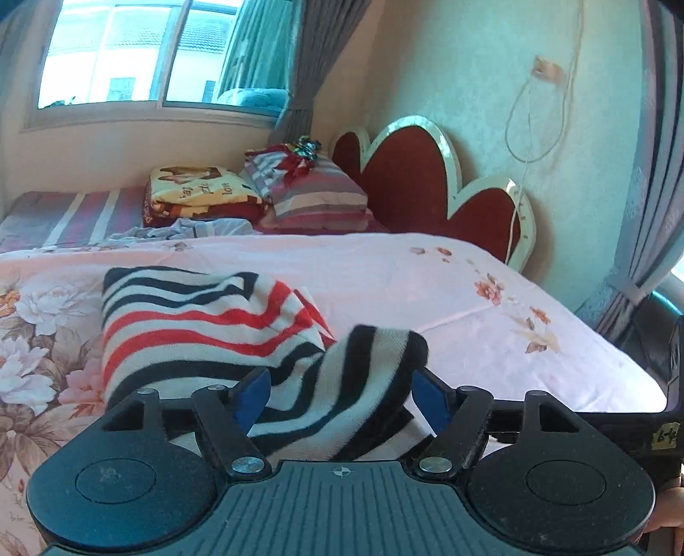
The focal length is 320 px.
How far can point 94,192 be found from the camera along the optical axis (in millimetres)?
1250

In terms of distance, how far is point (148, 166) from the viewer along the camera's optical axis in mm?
1388

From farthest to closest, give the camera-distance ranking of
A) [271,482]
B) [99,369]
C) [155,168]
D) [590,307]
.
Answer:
[155,168]
[590,307]
[99,369]
[271,482]

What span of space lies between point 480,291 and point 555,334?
0.574ft

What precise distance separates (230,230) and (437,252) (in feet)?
2.071

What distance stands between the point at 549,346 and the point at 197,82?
2306mm

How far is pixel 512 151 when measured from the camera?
1079 mm

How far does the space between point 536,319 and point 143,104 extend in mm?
1918

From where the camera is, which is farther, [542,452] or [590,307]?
[590,307]

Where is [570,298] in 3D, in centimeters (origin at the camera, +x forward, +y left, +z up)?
(97.4, -84.8, -0.7)

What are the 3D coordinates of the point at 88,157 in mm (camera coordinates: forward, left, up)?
(1156, 1342, 735)

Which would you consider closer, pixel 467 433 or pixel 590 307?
pixel 467 433

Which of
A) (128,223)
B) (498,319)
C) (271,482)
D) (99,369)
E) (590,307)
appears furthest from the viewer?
(128,223)

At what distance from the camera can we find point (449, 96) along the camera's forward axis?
4.207 ft

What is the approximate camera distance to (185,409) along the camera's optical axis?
0.275 feet

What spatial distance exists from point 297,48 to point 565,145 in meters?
1.470

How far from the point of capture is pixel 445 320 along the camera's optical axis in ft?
1.476

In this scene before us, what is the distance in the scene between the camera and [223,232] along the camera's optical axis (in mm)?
919

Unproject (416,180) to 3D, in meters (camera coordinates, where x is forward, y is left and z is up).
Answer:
(1.425, -0.347, 0.555)

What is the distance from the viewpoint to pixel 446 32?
1181mm

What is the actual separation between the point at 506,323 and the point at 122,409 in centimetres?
54.6

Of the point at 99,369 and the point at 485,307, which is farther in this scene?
the point at 485,307

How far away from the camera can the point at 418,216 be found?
1.444 metres
